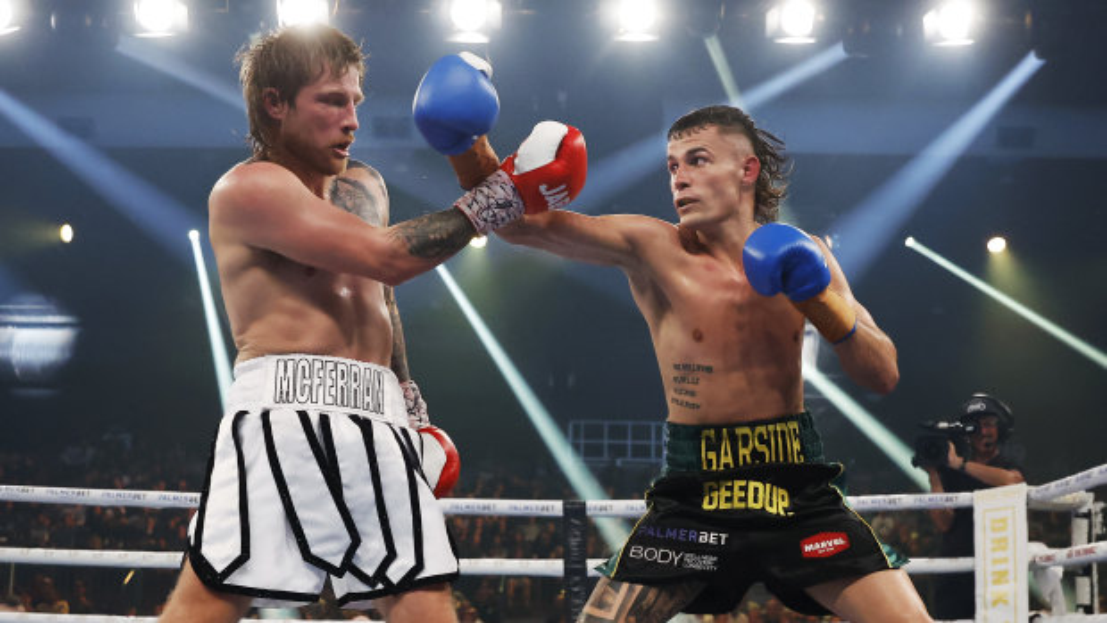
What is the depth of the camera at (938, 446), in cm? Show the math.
Edges: (914, 448), (971, 448)
Physical size ≈ 23.5 cm
Size in the image = 971 - 914 = 57 px
Focal length ≈ 1070 px
Distance from the camera = focal length × physical size / size in the image = 1070 × 23.5 / 57 = 441.1 cm
